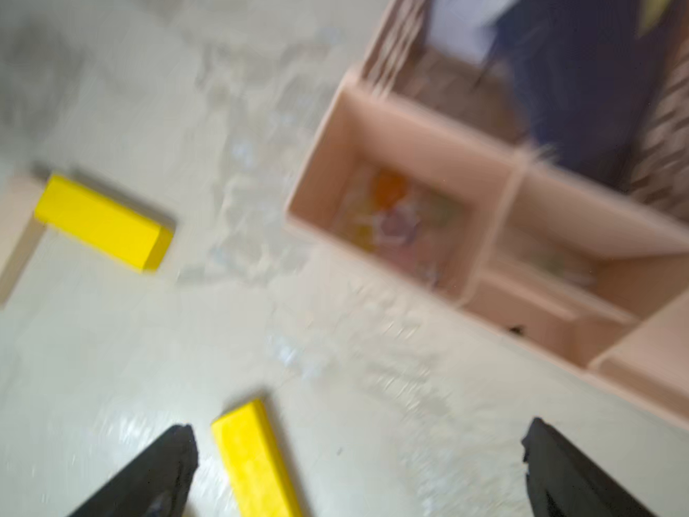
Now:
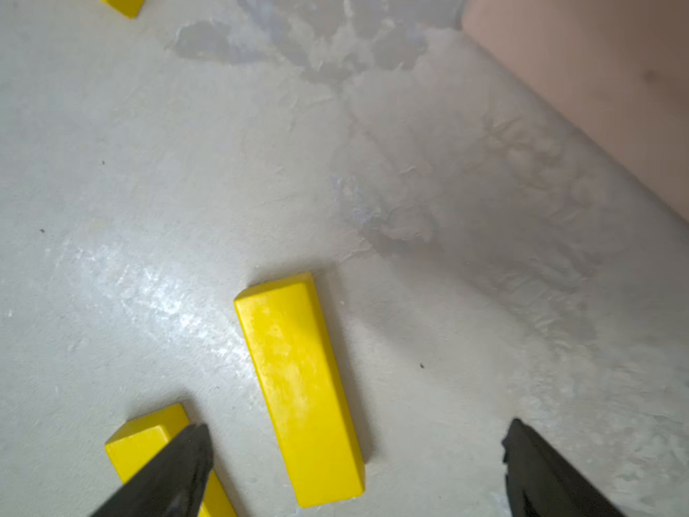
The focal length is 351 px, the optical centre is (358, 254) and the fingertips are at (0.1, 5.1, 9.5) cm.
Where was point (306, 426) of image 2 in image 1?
[261, 507]
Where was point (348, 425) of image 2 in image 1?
[291, 503]
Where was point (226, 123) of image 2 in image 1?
[204, 316]
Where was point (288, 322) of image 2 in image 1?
[244, 432]
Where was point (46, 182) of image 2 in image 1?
[103, 368]
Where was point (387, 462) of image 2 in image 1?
out of view
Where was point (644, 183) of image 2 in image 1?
[442, 307]
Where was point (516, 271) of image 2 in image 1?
[386, 374]
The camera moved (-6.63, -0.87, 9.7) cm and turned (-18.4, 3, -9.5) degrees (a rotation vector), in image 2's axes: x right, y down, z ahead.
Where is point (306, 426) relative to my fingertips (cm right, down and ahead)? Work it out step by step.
Same point in image 1: (261, 507)
Lens distortion: small
With the camera's turn undone = (261, 507) rotated by (18.4, -3, 9.5) degrees = (230, 350)
Parallax in x = 230 - 306 = -76 px
Pixels from centre = 230 - 358 = -128 px
Depth = (focal length * move right - pixels from centre * move ahead) / parallax = (351 * (-6.63) - (-128) * 9.7) / (-76) = (-2327.13 - (-1241.6)) / (-76) = -1085.53 / (-76) = 14.3 cm
Right of the camera: about -2.1 cm
Down from the camera: about 6.5 cm
Offset = (right, down, depth) - fingertips = (-2.1, 6.5, 14.3) - (0.1, 5.1, 9.5) = (-2.2, 1.4, 4.8) cm
If I closed now, would that point be between the fingertips? no
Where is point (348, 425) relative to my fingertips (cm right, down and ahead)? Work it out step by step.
Same point in image 1: (291, 503)
Lens distortion: small
With the camera's turn undone = (291, 503) rotated by (18.4, -3, 9.5) degrees = (256, 350)
Parallax in x = 256 - 348 = -92 px
Pixels from centre = 256 - 358 = -102 px
Depth = (focal length * move right - pixels from centre * move ahead) / parallax = (351 * (-6.63) - (-102) * 9.7) / (-92) = (-2327.13 - (-989.4)) / (-92) = -1337.73 / (-92) = 14.5 cm
Right of the camera: about -0.4 cm
Down from the camera: about 6.6 cm
Offset = (right, down, depth) - fingertips = (-0.4, 6.6, 14.5) - (0.1, 5.1, 9.5) = (-0.5, 1.5, 5.0) cm
If I closed now, would that point be between the fingertips? no
